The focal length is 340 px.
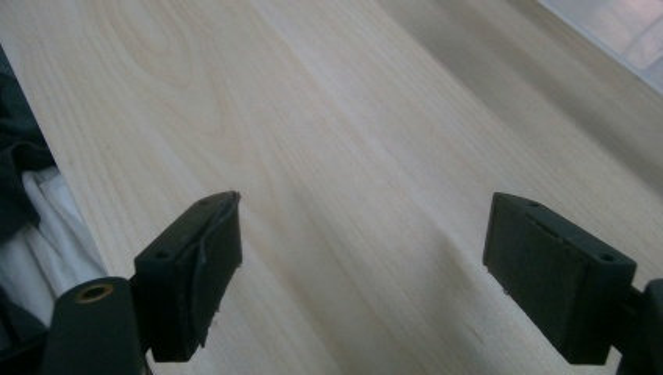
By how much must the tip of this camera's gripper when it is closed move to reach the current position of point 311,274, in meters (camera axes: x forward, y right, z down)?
(0.007, -0.015, 0.024)

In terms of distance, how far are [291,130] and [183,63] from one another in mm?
61

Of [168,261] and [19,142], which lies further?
[19,142]

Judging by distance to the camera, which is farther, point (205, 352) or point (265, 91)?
point (265, 91)

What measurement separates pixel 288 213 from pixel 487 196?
7.4cm

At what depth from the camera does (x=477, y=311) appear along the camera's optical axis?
11.4 centimetres

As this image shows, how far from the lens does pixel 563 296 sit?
2.68 inches

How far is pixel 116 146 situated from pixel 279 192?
0.236 feet

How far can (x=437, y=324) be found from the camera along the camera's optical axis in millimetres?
113

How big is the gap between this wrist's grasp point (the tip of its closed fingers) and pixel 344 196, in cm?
1.7

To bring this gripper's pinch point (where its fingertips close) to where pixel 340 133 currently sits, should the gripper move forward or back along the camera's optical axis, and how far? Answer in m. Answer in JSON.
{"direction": "forward", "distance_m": 0.024}

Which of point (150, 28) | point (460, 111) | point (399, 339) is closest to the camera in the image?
point (399, 339)

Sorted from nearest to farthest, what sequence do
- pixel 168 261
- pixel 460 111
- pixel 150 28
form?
1. pixel 168 261
2. pixel 460 111
3. pixel 150 28

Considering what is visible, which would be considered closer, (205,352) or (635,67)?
(205,352)

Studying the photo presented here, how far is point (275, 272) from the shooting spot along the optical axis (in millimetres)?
120

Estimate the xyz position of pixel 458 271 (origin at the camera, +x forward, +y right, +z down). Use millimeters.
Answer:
(118, 45, 29)

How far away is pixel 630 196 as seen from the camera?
123 millimetres

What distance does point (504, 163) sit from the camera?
0.129m

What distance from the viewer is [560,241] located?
69 millimetres

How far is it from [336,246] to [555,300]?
6.9 centimetres

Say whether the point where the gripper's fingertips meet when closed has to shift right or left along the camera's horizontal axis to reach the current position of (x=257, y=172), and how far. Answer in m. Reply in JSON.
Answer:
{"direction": "left", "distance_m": 0.038}

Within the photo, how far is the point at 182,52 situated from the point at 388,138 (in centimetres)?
10.1

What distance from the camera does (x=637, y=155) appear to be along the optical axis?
128 mm

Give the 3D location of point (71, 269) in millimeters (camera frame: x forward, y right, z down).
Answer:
(192, -148, 47)

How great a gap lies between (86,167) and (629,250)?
0.206 m

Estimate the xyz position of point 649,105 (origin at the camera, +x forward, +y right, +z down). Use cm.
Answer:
(13.4, 12.6, -3.2)

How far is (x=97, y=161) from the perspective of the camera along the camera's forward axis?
0.137 metres
